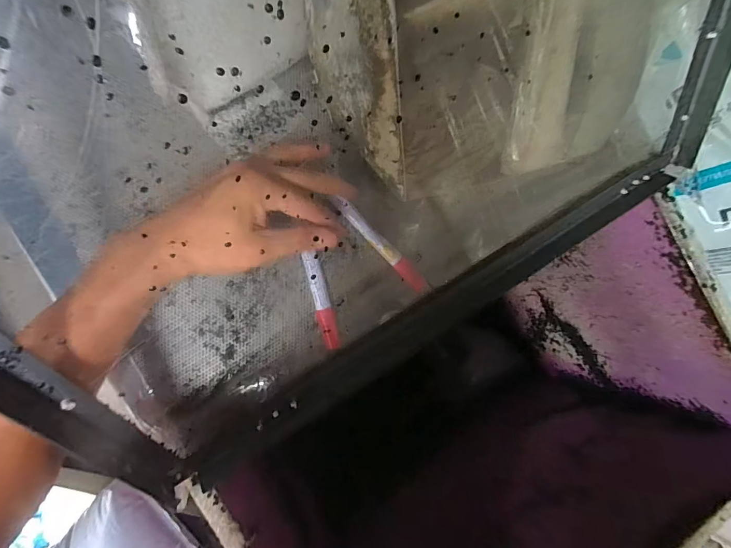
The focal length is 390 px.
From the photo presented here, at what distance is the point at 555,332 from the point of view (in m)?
0.849

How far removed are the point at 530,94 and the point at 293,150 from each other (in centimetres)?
20.8

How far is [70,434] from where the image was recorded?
0.255 m

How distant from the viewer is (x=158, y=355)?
0.350 m

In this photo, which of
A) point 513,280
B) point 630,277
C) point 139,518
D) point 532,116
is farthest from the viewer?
point 139,518

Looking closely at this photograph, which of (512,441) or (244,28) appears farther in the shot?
(512,441)

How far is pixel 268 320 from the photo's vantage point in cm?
37.0

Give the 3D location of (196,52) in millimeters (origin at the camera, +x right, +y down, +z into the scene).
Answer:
(-130, -168, 295)

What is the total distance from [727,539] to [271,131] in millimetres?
1386

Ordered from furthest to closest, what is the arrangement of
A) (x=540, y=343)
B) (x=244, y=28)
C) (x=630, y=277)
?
(x=540, y=343)
(x=630, y=277)
(x=244, y=28)

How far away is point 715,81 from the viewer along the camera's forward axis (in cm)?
41.1

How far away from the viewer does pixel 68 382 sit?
24.5cm

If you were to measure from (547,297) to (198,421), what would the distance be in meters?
0.695

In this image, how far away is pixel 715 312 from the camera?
519 mm

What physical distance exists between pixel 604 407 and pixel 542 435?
0.136 metres

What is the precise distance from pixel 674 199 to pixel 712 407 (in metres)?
0.338

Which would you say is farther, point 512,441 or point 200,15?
point 512,441

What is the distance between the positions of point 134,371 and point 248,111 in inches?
10.49

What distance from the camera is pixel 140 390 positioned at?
0.349 meters

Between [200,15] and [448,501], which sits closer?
[200,15]

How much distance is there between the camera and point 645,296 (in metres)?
0.594

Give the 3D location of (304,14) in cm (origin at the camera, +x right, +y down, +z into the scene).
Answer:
(-5.4, -22.6, 34.3)

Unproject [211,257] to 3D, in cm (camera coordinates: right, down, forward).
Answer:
(-11.6, -1.2, 29.0)
